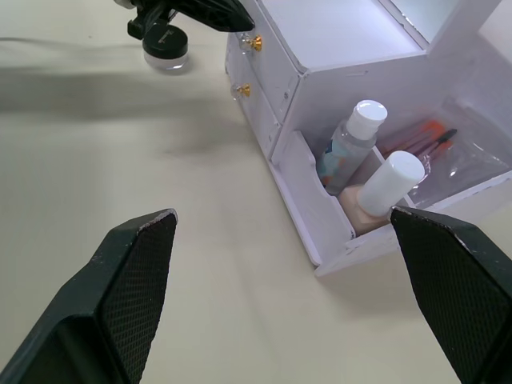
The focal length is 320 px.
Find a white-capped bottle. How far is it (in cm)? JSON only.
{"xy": [354, 138], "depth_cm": 22.9}
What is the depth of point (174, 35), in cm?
36.3
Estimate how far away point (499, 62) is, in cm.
26.9
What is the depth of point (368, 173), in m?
0.237
